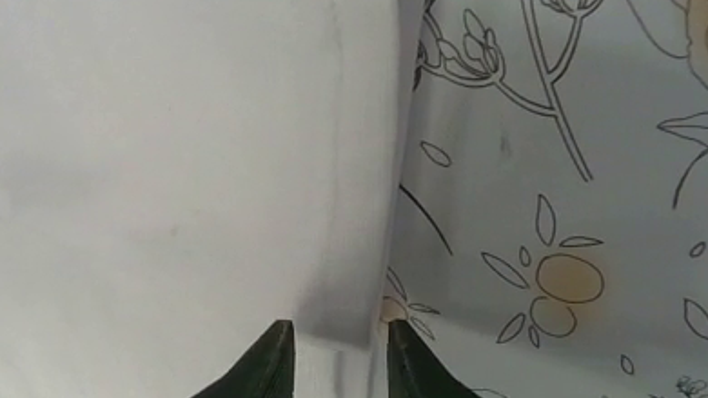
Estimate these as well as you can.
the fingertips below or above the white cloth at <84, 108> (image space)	below
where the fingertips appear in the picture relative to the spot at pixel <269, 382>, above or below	above
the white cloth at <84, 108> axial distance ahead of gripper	6 centimeters
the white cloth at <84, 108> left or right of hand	left
